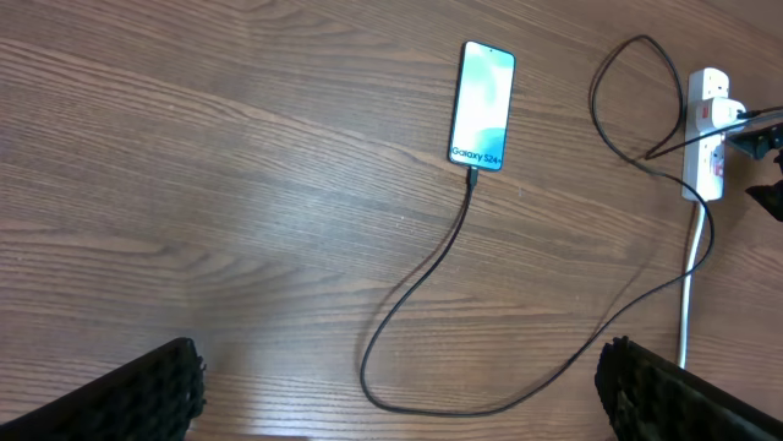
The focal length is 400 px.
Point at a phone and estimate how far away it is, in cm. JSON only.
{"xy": [482, 105], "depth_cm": 50.1}
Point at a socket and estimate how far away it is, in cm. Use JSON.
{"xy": [707, 81], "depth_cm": 61.1}
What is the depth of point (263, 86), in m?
0.426
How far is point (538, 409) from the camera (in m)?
0.540
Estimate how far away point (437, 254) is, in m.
0.491
